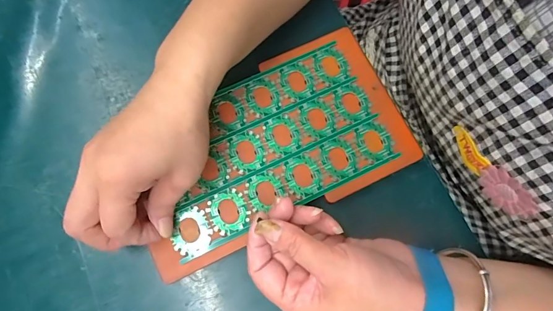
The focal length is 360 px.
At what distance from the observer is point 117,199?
227 millimetres

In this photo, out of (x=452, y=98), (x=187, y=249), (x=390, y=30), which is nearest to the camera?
(x=452, y=98)

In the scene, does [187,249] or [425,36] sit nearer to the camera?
[425,36]

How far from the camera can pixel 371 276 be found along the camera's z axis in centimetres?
22.1

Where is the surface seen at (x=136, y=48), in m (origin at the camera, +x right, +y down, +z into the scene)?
(-0.133, -0.101, 0.342)

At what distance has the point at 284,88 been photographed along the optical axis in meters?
0.322

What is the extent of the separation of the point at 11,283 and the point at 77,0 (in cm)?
26.0

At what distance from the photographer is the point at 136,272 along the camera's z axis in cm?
29.6

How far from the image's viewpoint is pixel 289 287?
0.246m

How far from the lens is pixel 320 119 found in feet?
1.036

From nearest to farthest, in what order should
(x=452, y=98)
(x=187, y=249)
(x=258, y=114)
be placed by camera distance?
(x=452, y=98) → (x=187, y=249) → (x=258, y=114)

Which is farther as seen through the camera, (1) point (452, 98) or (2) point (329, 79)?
(2) point (329, 79)

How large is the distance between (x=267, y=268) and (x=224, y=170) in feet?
0.299

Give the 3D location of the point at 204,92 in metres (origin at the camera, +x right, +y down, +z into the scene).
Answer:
(-0.049, -0.043, 0.248)

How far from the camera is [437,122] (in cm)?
27.2

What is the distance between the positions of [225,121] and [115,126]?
0.324 feet

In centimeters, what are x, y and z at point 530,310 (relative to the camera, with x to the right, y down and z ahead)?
(16.8, 10.2, 23.9)

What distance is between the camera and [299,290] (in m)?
0.243

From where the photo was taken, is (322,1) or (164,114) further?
(322,1)

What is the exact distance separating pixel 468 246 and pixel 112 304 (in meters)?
0.298

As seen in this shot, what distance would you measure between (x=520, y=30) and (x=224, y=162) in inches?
8.57

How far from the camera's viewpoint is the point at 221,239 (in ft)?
0.946

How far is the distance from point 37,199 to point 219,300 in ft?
0.572
